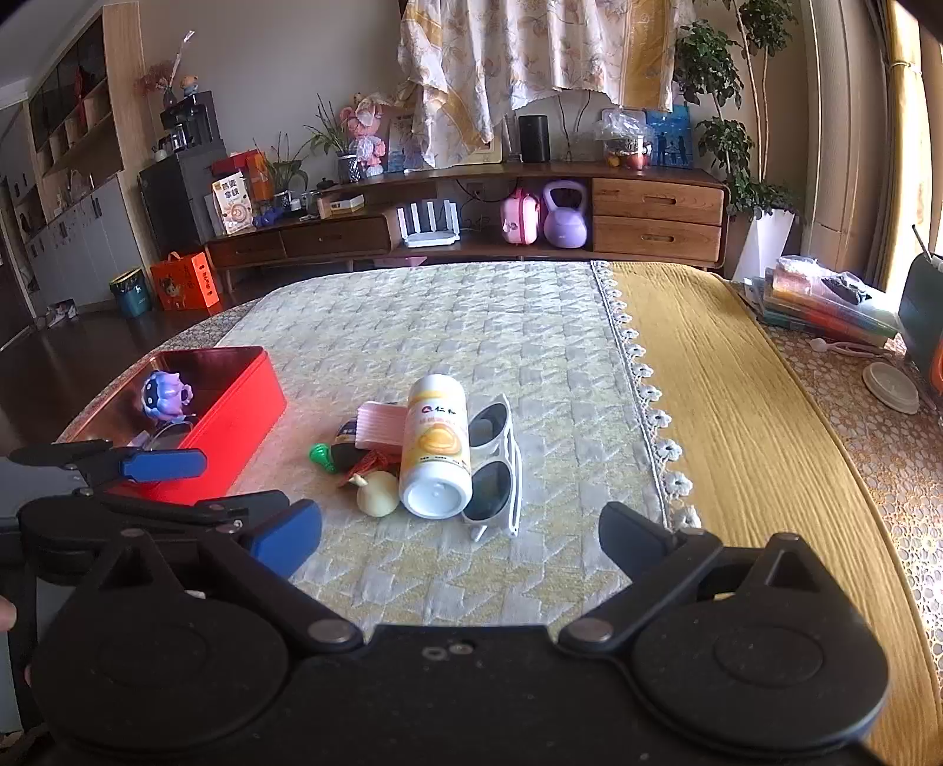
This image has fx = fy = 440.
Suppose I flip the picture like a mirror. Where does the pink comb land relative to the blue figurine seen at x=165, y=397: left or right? left
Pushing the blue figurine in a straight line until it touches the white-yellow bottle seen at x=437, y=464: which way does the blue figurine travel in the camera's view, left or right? right
